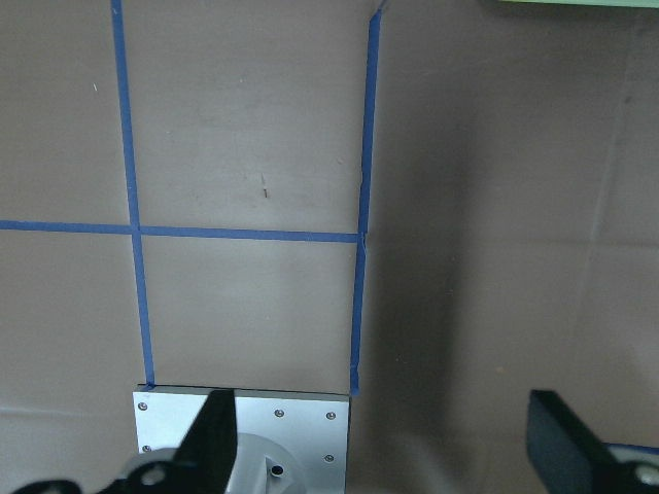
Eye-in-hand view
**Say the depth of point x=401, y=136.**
0.469 m

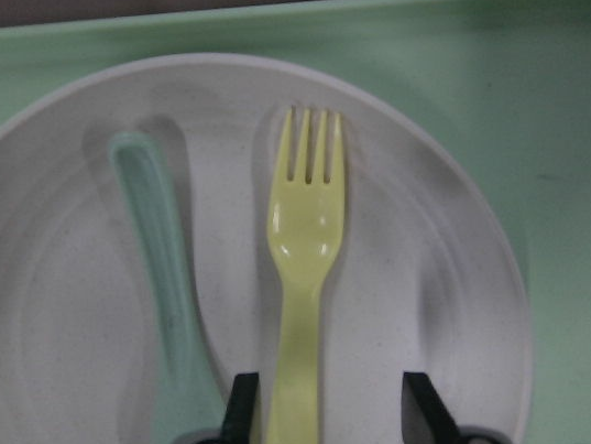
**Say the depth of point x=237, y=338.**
0.180 m

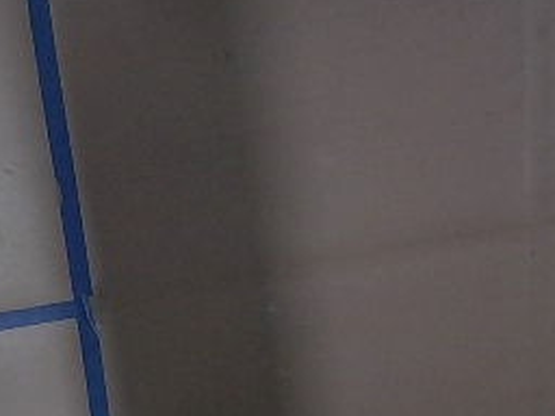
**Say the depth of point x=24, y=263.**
0.494 m

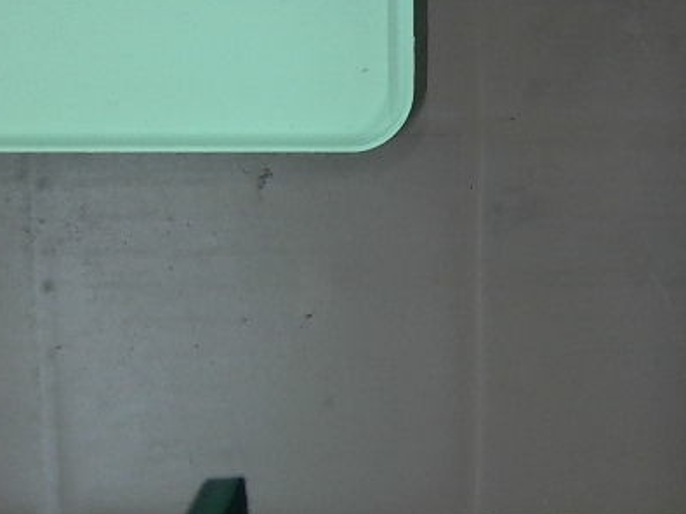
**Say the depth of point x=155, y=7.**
0.439 m

